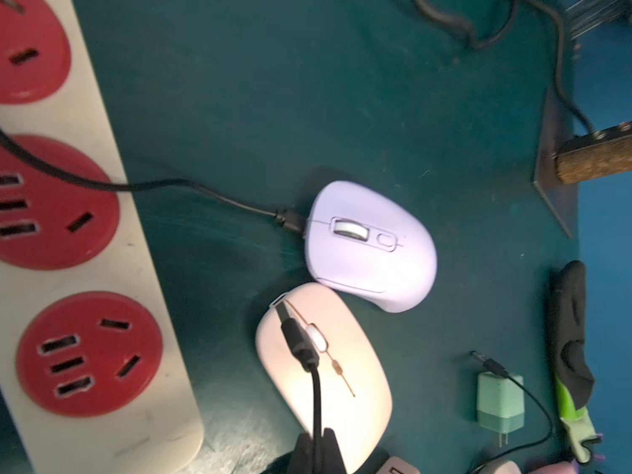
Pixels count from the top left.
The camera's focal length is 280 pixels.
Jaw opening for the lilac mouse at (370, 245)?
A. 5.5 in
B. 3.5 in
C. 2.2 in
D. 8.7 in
C
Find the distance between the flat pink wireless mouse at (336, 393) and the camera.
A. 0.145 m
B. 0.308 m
A
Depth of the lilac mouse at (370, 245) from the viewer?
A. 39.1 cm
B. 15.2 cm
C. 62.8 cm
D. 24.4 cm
B
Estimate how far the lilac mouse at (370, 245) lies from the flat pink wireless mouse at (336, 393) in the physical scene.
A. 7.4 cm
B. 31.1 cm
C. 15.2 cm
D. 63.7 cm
A
